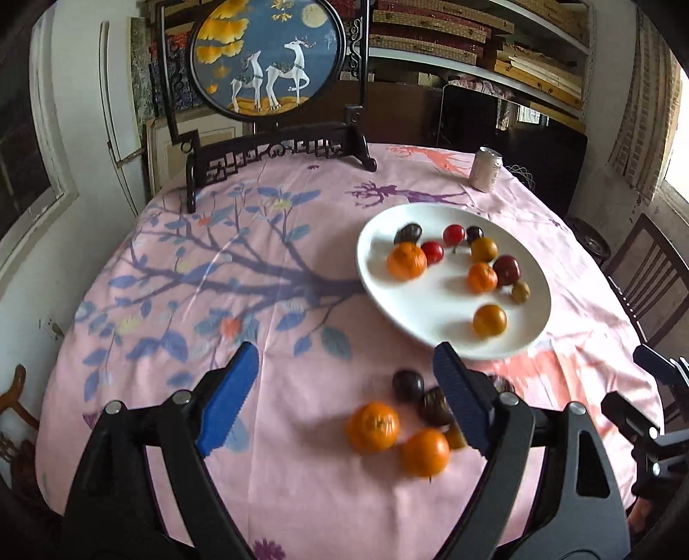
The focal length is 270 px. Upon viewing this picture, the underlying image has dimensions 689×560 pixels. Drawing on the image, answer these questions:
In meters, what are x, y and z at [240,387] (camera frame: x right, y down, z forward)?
(-0.043, 0.047, 0.096)

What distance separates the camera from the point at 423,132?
1.06 m

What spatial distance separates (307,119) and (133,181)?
0.99 m

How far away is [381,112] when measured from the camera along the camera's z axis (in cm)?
102.4

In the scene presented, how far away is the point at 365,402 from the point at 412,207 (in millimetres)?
272

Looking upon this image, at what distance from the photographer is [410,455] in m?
0.16

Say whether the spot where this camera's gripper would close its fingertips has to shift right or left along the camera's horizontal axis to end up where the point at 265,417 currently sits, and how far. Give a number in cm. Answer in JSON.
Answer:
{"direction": "left", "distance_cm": 6.6}

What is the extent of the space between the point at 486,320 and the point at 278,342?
20.5 cm

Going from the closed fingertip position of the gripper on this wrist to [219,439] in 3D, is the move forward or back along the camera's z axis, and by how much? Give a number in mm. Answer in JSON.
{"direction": "back", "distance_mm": 62}

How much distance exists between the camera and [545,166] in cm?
103.8

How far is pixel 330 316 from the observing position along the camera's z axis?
10.63 inches

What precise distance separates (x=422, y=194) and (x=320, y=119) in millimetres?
845

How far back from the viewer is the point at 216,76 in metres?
0.32

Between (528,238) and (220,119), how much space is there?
4.199 ft

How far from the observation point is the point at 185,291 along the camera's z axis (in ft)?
0.93

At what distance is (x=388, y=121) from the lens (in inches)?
41.21

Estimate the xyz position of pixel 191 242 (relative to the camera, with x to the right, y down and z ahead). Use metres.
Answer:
(-0.232, -0.046, 0.351)

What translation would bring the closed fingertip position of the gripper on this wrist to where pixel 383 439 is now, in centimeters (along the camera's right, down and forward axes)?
(2.8, 8.4, 3.1)

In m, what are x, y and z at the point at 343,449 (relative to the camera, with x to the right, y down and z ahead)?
(-0.001, 0.140, 0.177)

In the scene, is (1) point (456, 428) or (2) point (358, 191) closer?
(1) point (456, 428)

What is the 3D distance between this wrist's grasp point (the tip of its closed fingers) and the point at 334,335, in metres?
0.13

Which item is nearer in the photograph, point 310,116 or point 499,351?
point 499,351

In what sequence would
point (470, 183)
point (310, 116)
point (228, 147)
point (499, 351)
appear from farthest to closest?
point (310, 116) > point (470, 183) > point (228, 147) > point (499, 351)

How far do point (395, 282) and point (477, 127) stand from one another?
1119mm

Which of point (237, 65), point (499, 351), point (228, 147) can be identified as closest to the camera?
point (499, 351)

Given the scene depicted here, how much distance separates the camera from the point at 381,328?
262 mm
